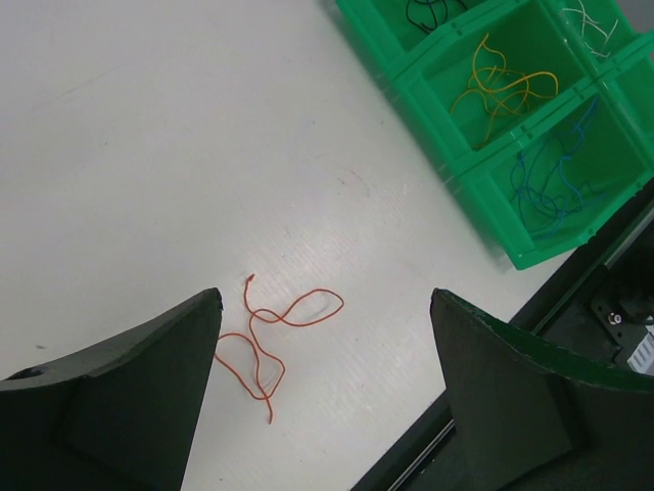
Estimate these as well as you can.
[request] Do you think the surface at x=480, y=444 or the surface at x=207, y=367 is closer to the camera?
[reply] The surface at x=480, y=444.
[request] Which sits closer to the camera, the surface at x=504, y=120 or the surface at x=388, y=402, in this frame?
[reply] The surface at x=388, y=402.
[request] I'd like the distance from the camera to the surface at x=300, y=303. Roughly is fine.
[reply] 38 cm.
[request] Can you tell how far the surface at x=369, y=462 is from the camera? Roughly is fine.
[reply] 38 cm.
